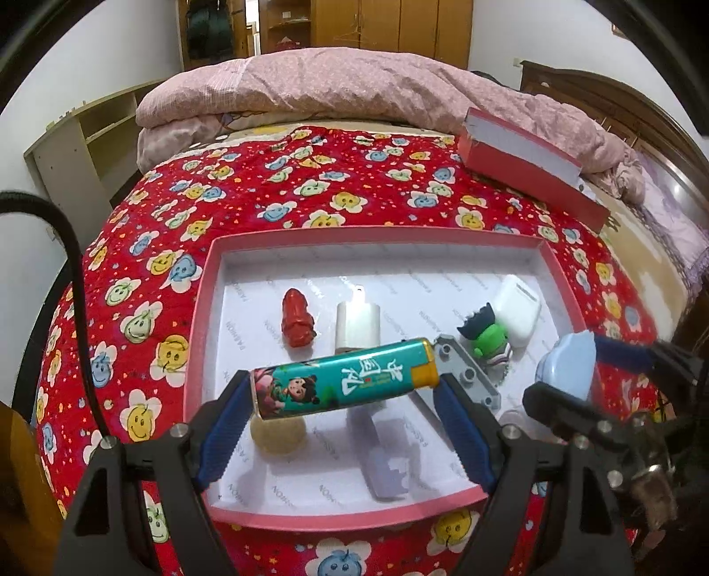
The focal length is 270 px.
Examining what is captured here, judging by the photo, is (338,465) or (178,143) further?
(178,143)

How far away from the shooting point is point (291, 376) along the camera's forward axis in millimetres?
106

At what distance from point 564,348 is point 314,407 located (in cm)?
12.8

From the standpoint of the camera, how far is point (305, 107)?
50.8 centimetres

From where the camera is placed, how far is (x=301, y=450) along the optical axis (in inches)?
5.37

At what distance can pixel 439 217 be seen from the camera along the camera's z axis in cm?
25.4

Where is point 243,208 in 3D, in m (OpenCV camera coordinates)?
(-0.098, -0.093, 0.244)

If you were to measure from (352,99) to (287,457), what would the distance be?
670mm

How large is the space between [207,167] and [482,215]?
39.3cm

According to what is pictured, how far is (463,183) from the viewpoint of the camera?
0.314 metres

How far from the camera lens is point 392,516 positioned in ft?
0.332

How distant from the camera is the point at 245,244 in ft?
0.576

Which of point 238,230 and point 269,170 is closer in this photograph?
point 238,230

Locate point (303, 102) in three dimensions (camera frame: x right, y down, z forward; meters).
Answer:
(-0.092, -0.461, 0.496)

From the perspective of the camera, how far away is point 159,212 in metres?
0.270

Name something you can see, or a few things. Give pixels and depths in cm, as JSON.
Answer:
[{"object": "charger plug", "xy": [358, 322], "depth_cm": 15.1}, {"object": "figurine", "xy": [298, 317], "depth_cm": 16.0}, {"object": "lighter", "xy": [346, 383], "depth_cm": 10.6}]

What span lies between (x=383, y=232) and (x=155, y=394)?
0.193 m

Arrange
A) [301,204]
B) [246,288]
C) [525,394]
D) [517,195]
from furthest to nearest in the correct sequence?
[517,195]
[301,204]
[246,288]
[525,394]
